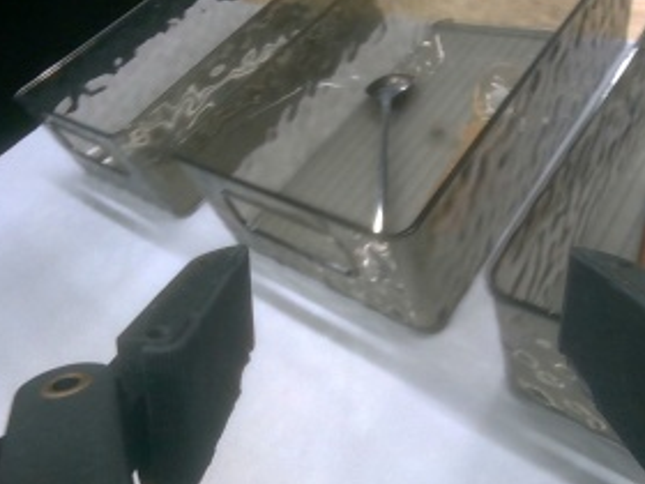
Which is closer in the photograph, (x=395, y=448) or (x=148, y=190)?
(x=395, y=448)

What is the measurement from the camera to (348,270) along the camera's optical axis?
233mm

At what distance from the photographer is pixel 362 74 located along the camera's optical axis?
365 mm

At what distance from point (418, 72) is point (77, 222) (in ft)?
0.93

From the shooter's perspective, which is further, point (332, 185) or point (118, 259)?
point (118, 259)

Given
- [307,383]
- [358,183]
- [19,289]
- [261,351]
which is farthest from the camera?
[19,289]

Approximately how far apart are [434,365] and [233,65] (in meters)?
0.24

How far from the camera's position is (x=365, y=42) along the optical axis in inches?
14.02

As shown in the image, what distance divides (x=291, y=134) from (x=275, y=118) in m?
0.02

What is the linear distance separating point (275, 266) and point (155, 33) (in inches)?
10.90

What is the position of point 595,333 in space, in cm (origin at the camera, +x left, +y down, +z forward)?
(-4.8, 1.6, 8.4)

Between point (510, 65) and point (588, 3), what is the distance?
105 mm

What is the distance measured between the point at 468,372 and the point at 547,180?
0.09m

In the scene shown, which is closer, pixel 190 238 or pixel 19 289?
pixel 190 238

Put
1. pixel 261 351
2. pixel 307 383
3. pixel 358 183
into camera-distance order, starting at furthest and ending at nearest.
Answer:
1. pixel 358 183
2. pixel 261 351
3. pixel 307 383

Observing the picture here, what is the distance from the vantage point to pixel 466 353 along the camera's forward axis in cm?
22.5

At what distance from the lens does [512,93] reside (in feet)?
0.69

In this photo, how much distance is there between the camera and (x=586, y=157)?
19.6 cm

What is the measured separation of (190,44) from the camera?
480mm

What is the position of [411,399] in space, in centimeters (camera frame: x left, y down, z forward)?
(-4.0, 7.1, 22.1)

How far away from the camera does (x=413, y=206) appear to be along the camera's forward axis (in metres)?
0.29

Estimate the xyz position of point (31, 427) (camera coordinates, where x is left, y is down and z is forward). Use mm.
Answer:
(34, 21, 60)

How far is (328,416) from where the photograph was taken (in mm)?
230
